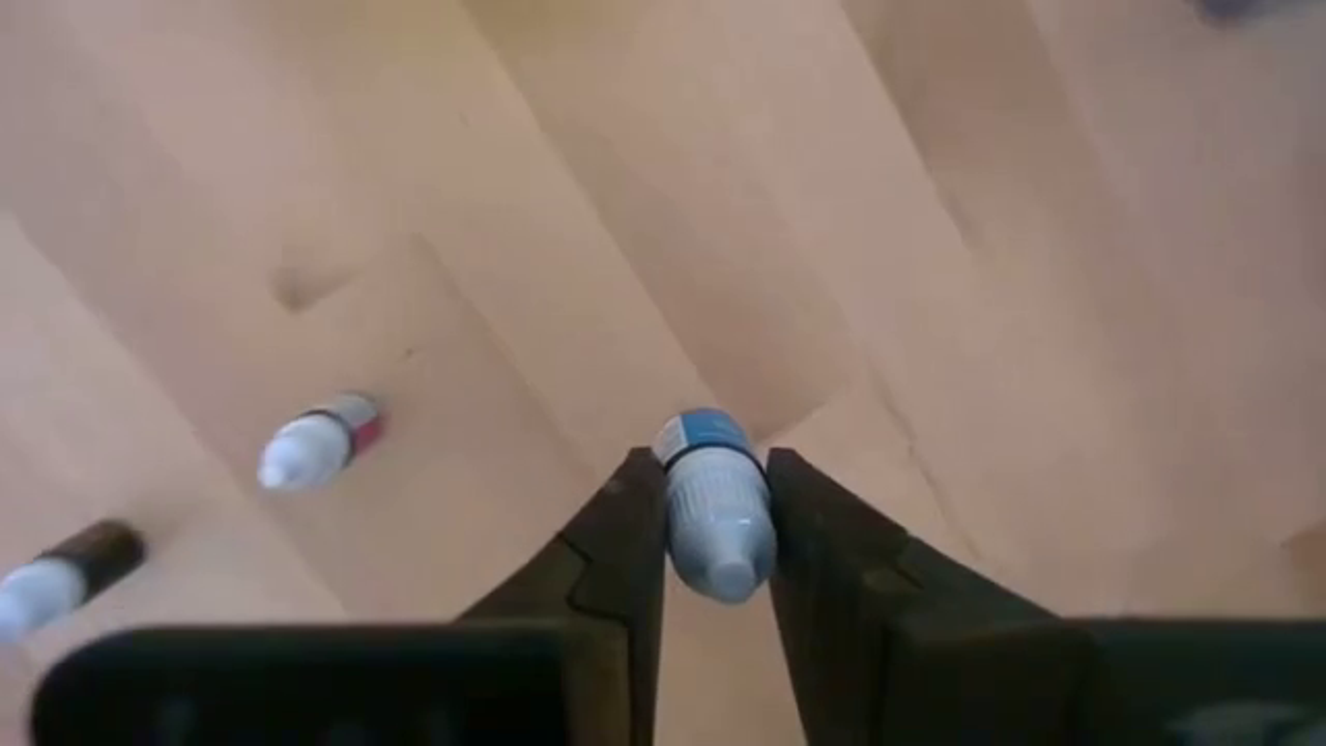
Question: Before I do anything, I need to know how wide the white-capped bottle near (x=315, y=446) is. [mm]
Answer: It measures about 17mm.

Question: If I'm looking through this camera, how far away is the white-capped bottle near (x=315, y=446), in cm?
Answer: Looks like 17.0cm.

